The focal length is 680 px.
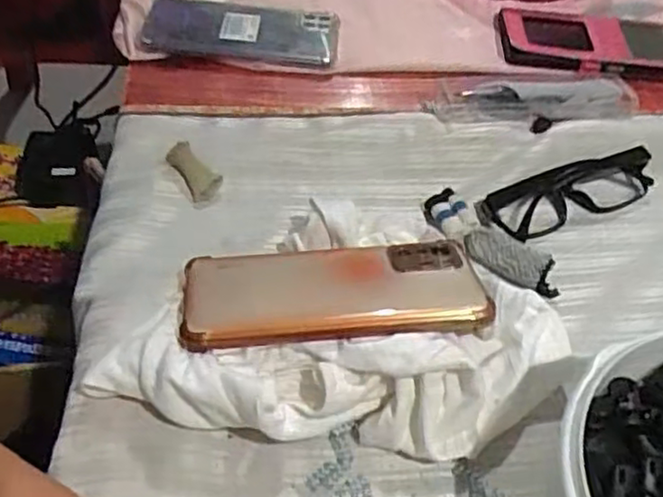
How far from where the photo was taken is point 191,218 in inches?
17.57

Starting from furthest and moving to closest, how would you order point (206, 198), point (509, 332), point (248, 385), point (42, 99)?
point (42, 99) > point (206, 198) > point (509, 332) > point (248, 385)

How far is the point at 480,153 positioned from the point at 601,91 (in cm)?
12.8

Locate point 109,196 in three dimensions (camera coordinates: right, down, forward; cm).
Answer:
(-15.2, -3.6, 46.5)

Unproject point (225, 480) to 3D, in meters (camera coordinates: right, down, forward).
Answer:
(-0.052, 0.113, 0.332)

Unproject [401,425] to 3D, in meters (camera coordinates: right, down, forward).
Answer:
(0.035, 0.088, 0.340)

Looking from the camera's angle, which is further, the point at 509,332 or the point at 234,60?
the point at 234,60

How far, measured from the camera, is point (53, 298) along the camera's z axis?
739 millimetres

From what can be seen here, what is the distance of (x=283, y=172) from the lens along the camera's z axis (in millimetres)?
484

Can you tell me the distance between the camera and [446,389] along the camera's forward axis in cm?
34.6

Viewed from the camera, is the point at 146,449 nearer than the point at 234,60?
Yes

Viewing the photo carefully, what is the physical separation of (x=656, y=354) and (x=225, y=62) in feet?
1.346

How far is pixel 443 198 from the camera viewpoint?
464 mm

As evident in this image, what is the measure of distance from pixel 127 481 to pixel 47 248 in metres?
0.512

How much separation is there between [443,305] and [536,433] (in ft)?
0.282

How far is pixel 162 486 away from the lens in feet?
1.067

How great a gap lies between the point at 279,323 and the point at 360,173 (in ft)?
0.559

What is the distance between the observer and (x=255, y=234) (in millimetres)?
445

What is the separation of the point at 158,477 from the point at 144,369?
52 mm

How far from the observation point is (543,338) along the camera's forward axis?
0.372 metres

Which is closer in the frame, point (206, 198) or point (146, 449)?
point (146, 449)

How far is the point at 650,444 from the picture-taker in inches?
11.60

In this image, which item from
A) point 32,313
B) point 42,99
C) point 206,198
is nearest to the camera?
point 206,198
